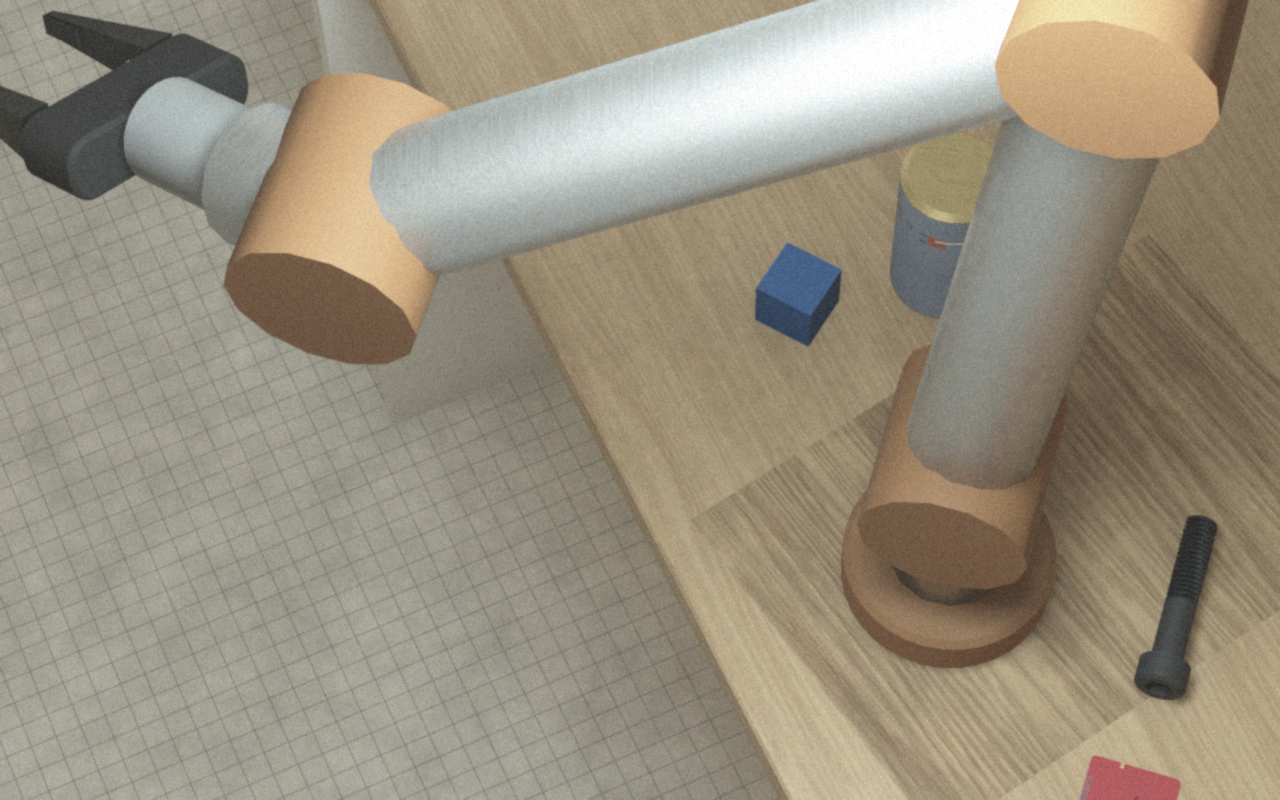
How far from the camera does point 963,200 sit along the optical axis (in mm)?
1860

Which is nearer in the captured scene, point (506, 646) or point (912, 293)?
point (912, 293)

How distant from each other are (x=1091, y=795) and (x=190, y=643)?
3.772ft

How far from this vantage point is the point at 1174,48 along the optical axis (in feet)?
4.186

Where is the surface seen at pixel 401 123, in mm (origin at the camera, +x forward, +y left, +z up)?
(1475, 113, 132)

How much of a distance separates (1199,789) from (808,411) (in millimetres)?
336

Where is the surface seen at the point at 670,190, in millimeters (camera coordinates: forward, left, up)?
(1410, -14, 95)

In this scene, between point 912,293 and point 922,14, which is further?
point 912,293

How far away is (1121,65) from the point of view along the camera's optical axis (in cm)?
129.6

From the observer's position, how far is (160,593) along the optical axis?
2.770 m

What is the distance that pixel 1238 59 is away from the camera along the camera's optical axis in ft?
6.736

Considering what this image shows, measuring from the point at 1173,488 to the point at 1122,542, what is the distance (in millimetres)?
50

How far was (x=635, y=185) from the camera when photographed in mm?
1410

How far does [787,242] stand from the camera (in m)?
1.944

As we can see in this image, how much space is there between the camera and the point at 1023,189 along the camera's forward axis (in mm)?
1436

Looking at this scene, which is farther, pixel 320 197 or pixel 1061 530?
pixel 1061 530

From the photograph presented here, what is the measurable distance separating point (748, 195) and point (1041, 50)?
711mm

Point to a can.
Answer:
(935,217)
